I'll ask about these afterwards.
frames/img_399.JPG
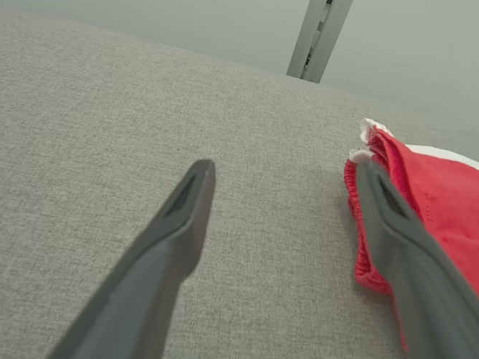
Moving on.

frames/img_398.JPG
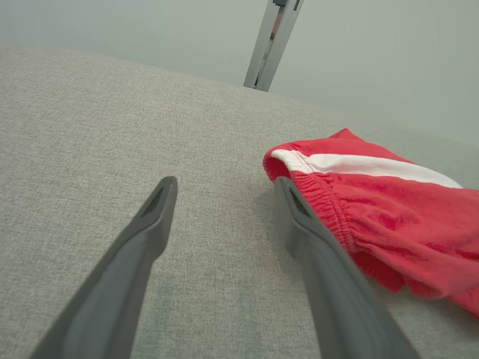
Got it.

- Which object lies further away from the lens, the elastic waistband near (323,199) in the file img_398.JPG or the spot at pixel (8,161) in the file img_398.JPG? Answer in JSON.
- {"answer": "spot at pixel (8,161) in the file img_398.JPG"}
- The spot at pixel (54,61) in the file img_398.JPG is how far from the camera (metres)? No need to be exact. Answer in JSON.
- {"answer_m": 0.29}
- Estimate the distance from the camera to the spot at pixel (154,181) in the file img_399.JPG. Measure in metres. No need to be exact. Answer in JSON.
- {"answer_m": 0.24}
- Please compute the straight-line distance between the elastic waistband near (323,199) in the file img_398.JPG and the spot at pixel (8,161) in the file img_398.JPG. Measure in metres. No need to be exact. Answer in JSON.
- {"answer_m": 0.22}
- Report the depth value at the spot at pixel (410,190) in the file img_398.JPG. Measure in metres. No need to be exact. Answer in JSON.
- {"answer_m": 0.17}
